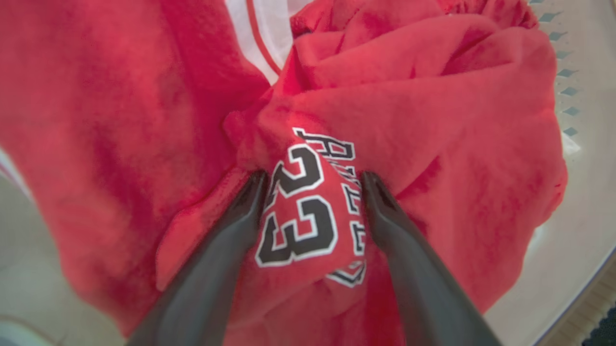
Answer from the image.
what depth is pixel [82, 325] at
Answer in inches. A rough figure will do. That's 3 inches.
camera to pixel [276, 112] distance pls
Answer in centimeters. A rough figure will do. Roughly 9 centimeters from the viewpoint.
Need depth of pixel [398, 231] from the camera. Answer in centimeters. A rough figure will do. It's roughly 7 centimeters from the lens.
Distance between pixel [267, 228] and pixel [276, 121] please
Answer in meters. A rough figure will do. Best guess: 0.04 meters.
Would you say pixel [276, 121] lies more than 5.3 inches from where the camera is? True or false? false
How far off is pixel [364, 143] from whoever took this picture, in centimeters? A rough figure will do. 9 centimeters or so.
